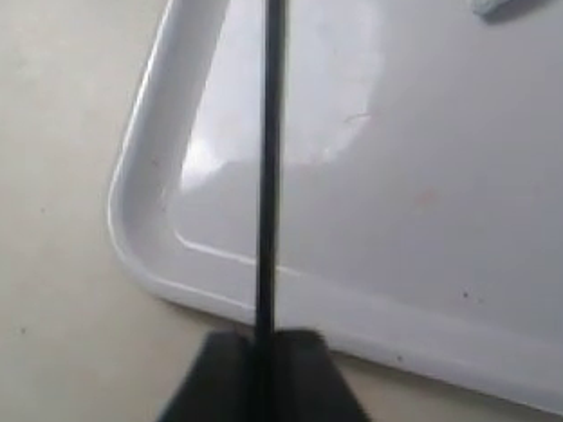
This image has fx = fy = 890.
Need to know if the surface at column 399, row 410 is further from the camera than the surface at column 287, row 357.
1: Yes 2: No
1

Based on this photo, what's the distance between the surface at column 287, row 357 and the surface at column 157, row 339?
1: 33 centimeters 2: 117 centimeters 3: 62 centimeters 4: 17 centimeters
4

Guess how far the surface at column 157, row 339 is from the lens.
1: 50 centimeters 2: 28 centimeters
2

what is distance between the surface at column 399, row 410 and the surface at column 20, row 74
1: 32 centimeters 2: 17 centimeters
2

how far away is the surface at column 15, row 372 from the camera in this shot
1: 226 centimeters 2: 114 centimeters 3: 57 centimeters 4: 29 centimeters
4

Camera distance of the surface at column 20, row 74?
1: 7 centimeters 2: 31 centimeters 3: 15 centimeters
2

